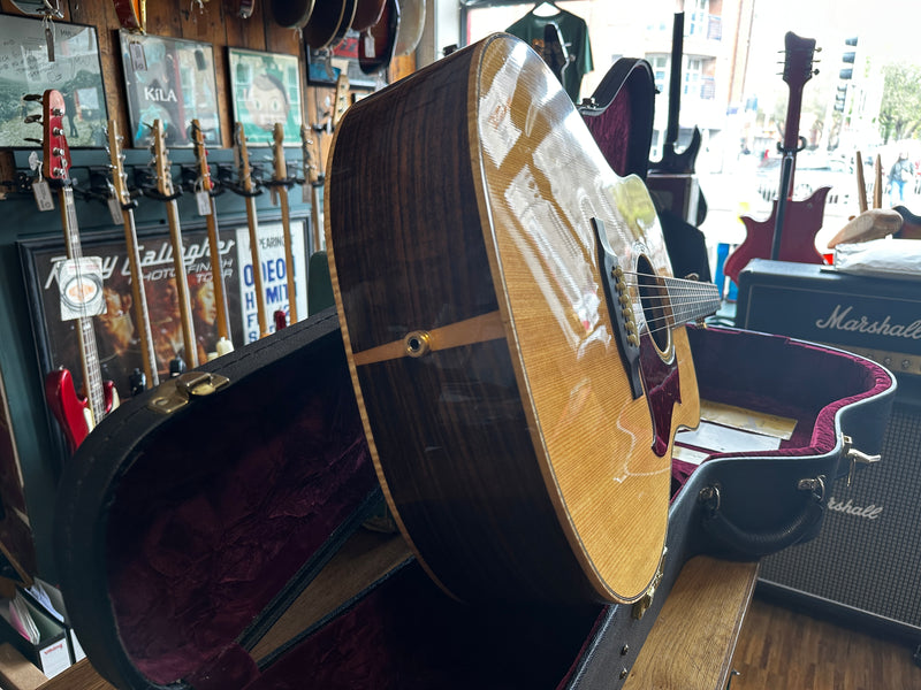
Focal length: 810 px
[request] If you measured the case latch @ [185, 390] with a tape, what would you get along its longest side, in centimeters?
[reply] 7 centimeters.
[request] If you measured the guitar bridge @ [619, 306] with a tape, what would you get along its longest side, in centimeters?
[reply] 18 centimeters.
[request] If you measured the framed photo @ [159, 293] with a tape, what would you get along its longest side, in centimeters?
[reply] 65 centimeters.
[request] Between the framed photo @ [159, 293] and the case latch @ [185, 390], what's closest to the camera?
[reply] The case latch.
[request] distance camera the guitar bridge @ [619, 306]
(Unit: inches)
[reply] 32 inches.
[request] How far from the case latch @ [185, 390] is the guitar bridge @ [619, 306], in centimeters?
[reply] 42 centimeters.
